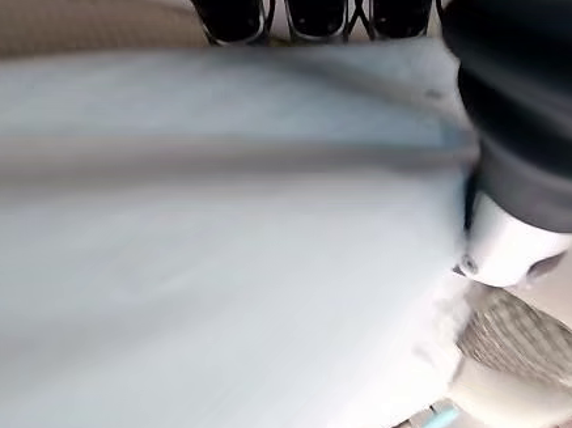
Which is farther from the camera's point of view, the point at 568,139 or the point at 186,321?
the point at 186,321

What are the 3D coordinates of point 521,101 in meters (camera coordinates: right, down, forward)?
(0.045, -0.021, 0.073)

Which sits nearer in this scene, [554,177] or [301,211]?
[554,177]

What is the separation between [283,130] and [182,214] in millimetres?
36

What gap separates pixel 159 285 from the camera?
0.353 feet

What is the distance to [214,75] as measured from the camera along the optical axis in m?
0.12

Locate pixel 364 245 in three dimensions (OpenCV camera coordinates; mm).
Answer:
(24, 10, 125)

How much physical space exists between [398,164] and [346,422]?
85 millimetres

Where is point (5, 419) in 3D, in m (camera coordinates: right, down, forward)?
(-0.059, 0.044, 0.095)

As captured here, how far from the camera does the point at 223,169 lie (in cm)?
11.3

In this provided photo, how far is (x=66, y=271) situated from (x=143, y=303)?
0.02m

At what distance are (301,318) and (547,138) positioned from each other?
79mm

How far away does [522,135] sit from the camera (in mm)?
79

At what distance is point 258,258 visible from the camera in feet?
0.38

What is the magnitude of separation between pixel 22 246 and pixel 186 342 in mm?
43

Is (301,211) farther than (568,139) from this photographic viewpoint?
Yes

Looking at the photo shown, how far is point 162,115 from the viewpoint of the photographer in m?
0.11

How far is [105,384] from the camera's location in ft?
0.34

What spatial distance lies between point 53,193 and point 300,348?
0.07 m

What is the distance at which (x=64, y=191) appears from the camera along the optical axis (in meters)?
0.10

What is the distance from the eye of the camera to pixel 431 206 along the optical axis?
0.13 m
